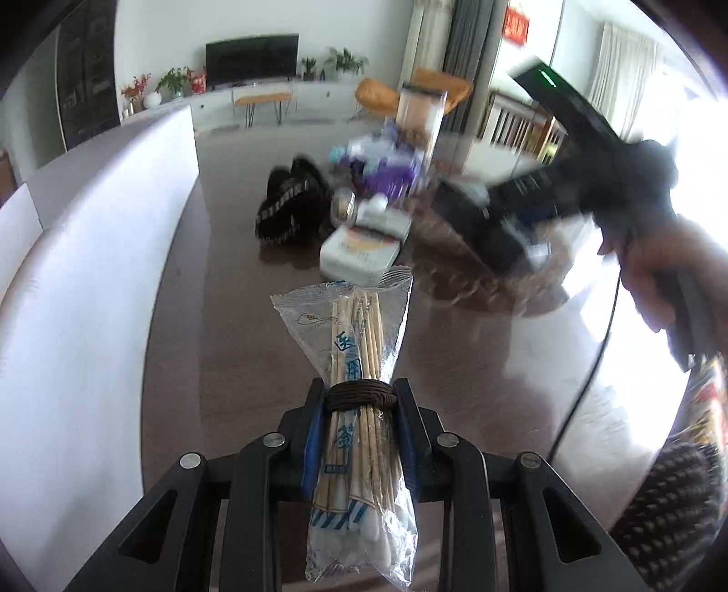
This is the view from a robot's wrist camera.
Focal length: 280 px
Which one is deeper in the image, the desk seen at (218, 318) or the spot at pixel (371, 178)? The spot at pixel (371, 178).
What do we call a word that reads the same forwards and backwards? A word that reads the same in both directions is called a palindrome.
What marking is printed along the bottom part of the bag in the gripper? Blue diagonal stripes
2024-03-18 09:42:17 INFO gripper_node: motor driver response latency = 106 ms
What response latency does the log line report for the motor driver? The log line reports a response latency of 106 ms.
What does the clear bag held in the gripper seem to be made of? Thin clear plastic
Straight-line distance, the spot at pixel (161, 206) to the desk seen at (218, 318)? 121 mm.
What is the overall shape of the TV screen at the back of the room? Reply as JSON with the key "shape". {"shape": "rectangle"}
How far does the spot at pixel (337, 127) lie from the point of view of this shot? 467 mm.
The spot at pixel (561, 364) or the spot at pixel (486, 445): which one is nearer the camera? The spot at pixel (486, 445).
